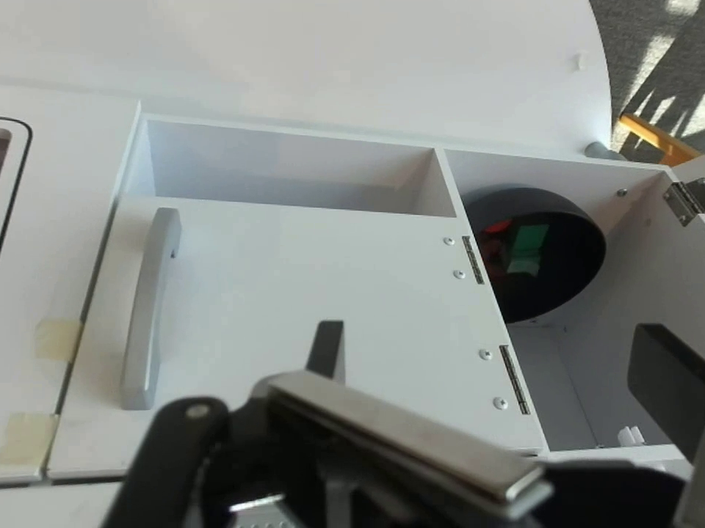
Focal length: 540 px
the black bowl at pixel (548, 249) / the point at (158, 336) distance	0.389 m.
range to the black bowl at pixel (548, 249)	0.534 m.
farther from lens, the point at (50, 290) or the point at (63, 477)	The point at (50, 290).
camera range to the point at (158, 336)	0.291 m.
